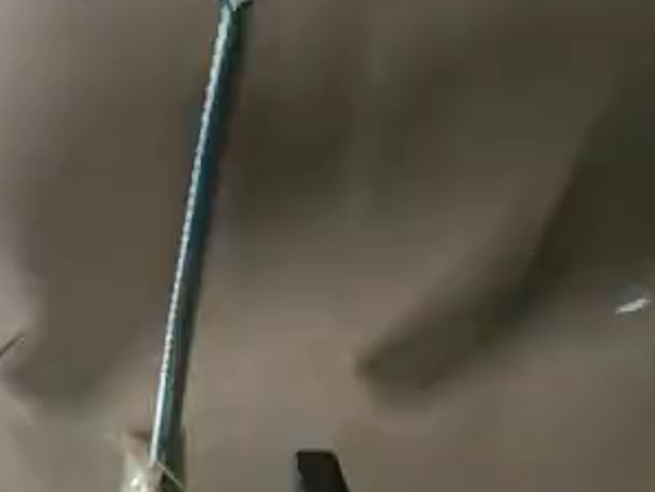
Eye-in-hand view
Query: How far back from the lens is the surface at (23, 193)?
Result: roughly 0.126 m
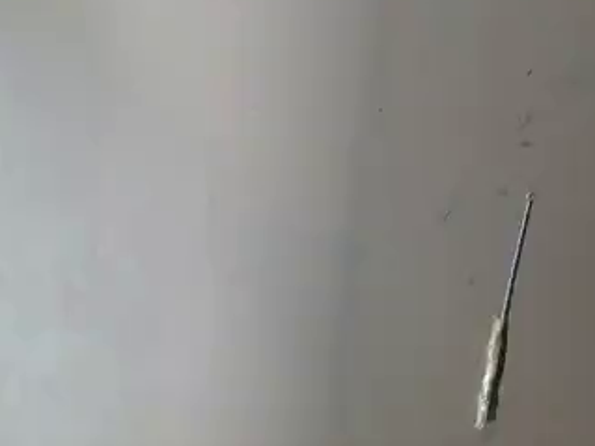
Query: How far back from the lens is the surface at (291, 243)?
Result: roughly 0.603 m
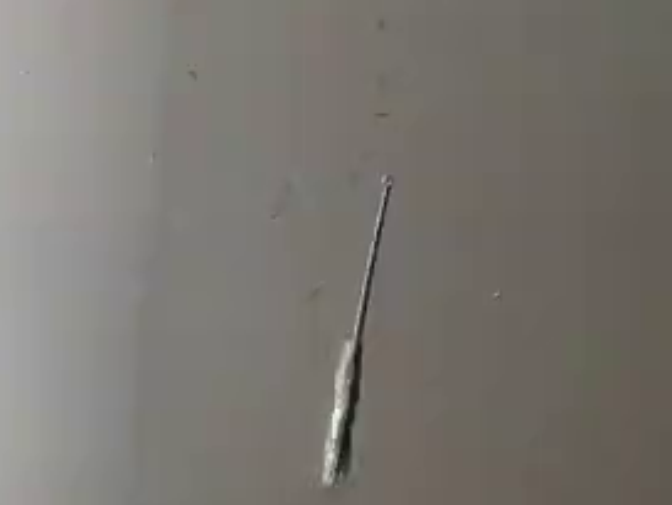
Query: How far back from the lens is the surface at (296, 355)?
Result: roughly 0.604 m
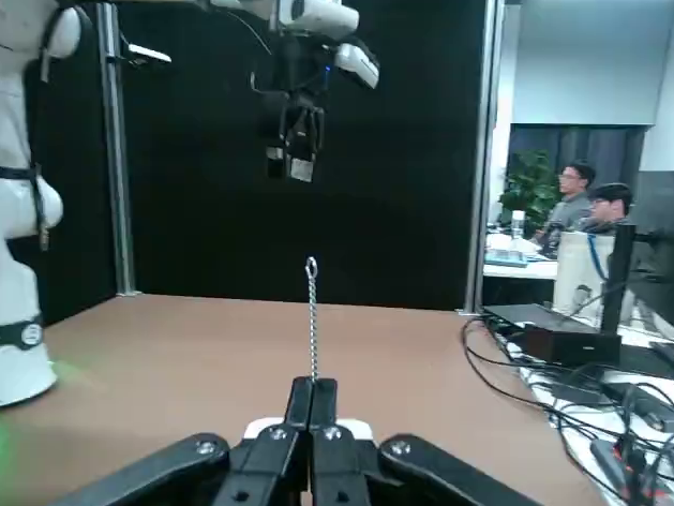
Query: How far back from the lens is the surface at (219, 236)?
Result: roughly 1.337 m
